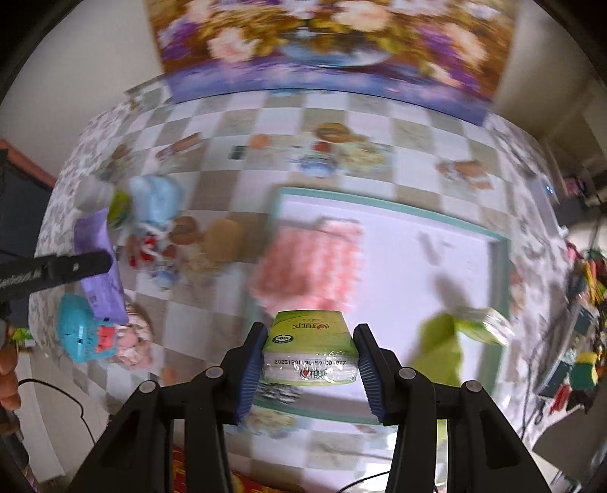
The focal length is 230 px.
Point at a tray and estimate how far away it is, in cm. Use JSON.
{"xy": [426, 262], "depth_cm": 24.5}
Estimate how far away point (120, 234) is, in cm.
28.4
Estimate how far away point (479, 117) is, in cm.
26.2
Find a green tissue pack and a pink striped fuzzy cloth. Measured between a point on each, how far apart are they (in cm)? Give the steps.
Green tissue pack: pixel (310, 348), depth ≈ 9.9 cm
Pink striped fuzzy cloth: pixel (308, 269), depth ≈ 21.6 cm
Difference in the image plane ≈ 3.4 cm
Depth difference = 21.6 - 9.9 = 11.7 cm
Distance = sqrt(difference in the image plane^2 + depth difference^2) = sqrt(3.4^2 + 11.7^2) = 12.2 cm
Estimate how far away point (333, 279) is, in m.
0.218
